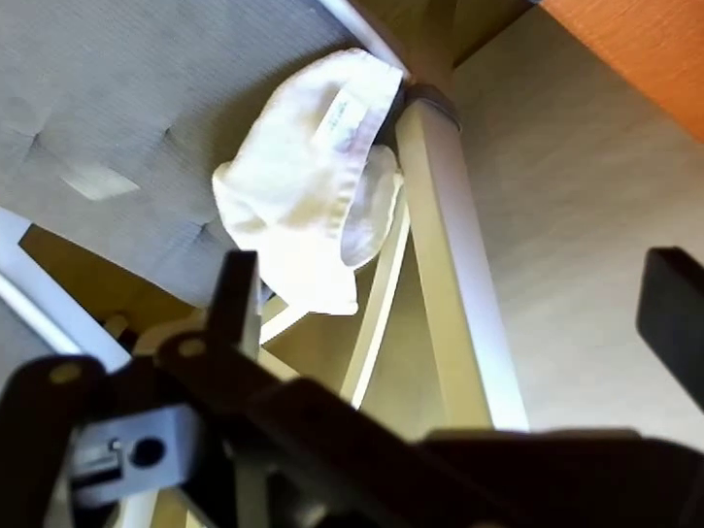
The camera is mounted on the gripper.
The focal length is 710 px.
The width across the white towel works out to 143 millimetres.
The estimated length of the white towel is 229 millimetres.
Of the two, the back post and the chair, the farther is the chair.
